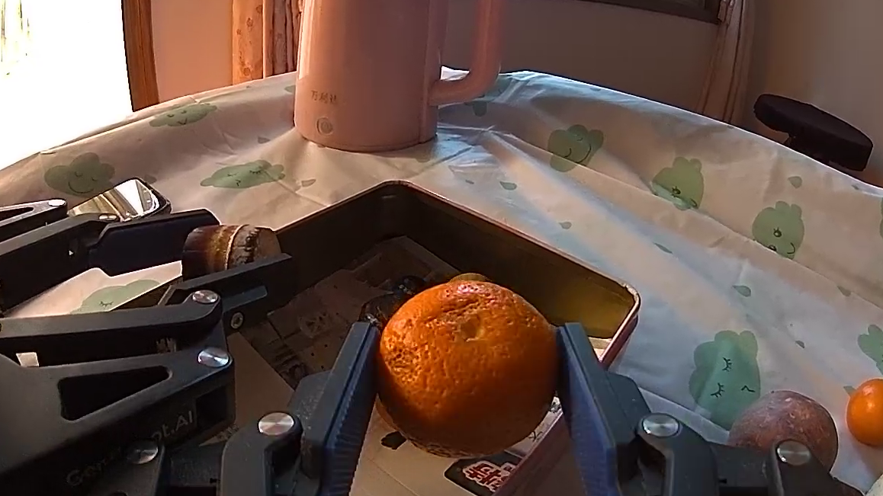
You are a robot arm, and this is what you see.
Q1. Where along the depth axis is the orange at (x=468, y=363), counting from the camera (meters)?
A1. 0.097 m.

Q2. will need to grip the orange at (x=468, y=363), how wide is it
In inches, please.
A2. 1.6 in.

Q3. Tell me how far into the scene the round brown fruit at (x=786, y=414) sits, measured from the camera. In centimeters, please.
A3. 13.2 cm.

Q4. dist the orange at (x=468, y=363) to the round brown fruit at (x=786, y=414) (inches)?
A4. 5.2 in.

